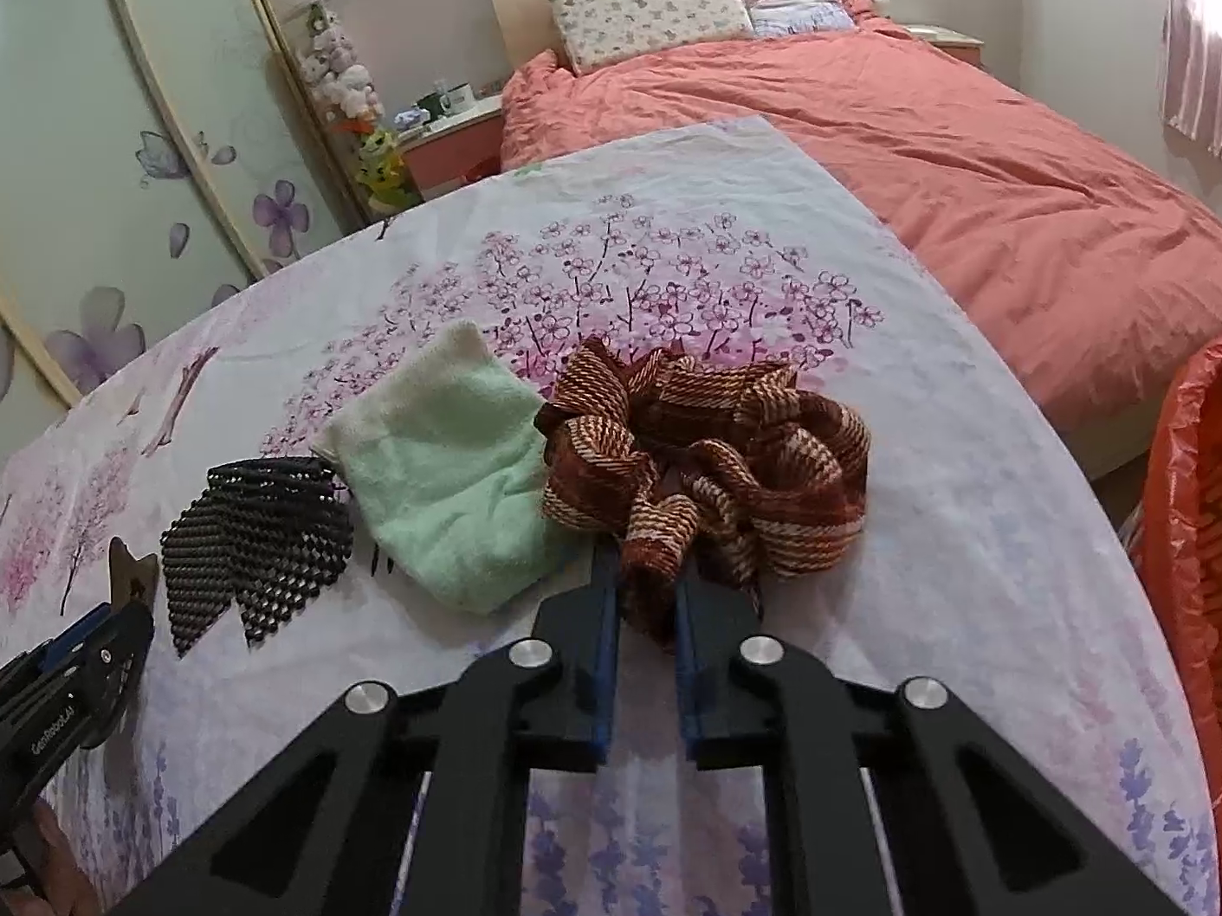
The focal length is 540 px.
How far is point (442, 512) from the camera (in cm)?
14.0
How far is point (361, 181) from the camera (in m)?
1.761
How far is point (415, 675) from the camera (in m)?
0.121
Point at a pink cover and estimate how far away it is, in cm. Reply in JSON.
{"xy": [1092, 274], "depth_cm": 50.1}
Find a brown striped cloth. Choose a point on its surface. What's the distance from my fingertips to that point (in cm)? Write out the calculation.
Where the fingertips would meet: at (652, 566), depth ≈ 12.9 cm
Brown striped cloth: at (766, 461), depth ≈ 11.4 cm
Forward = object depth - fingertip depth = 11.4 - 12.9 = -1.5 cm
Right of the fingertips ≈ 2.4 cm
Down from the fingertips ≈ -2.7 cm
Total distance = sqrt(forward^2 + right^2 + down^2) = sqrt((-1.5)^2 + 2.4^2 + (-2.7)^2) = 3.9 cm
